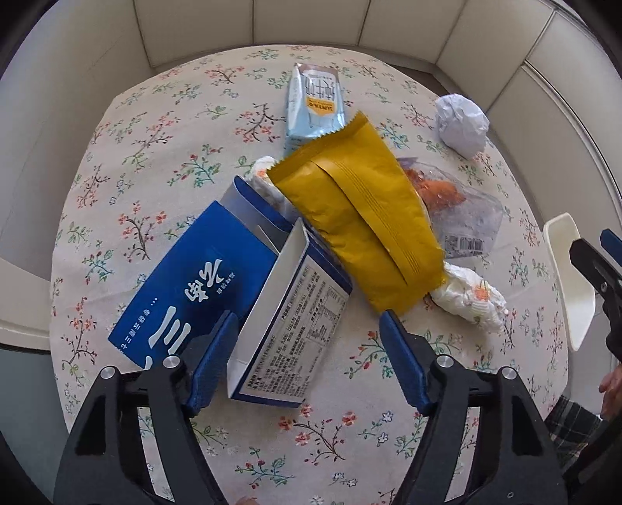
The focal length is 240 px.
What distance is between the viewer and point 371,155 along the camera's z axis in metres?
0.137

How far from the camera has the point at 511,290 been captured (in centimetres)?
18.7

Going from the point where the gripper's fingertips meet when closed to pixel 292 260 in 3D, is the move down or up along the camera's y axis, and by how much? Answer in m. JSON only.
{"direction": "up", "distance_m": 0.032}

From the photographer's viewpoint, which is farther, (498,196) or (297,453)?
(498,196)

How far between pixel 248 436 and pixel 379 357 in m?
0.109

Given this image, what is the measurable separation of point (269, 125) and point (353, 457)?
0.293 meters

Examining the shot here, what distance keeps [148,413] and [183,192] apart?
7.21 inches

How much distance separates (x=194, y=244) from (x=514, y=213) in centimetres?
34.4

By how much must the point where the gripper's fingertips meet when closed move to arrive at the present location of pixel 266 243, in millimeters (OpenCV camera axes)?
(-25, -41, 3)

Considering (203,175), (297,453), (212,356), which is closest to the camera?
(212,356)

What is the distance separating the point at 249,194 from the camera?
0.136m

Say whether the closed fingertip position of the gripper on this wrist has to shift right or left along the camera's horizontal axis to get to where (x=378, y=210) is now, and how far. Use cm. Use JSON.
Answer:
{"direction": "right", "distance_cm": 3.9}

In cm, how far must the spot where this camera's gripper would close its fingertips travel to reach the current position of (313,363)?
3.3

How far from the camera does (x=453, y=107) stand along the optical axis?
19.8cm

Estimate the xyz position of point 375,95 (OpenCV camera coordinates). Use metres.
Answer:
(0.081, -0.201, 0.248)

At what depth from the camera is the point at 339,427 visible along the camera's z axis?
13.5cm

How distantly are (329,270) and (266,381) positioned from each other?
2.82 inches

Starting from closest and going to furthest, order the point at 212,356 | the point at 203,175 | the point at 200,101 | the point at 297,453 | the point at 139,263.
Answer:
the point at 212,356 → the point at 297,453 → the point at 139,263 → the point at 203,175 → the point at 200,101

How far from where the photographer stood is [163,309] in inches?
4.22

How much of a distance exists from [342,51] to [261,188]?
0.336 metres

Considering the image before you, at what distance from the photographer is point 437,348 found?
16.1 cm

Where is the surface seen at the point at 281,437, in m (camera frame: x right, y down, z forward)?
(-0.020, 0.126, 0.128)

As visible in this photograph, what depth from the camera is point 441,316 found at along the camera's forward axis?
0.169 m

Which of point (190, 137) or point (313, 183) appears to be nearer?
point (313, 183)

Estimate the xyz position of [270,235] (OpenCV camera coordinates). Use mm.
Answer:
(-23, -11, 138)

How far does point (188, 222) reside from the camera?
0.171 metres

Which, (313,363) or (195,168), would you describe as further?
(195,168)
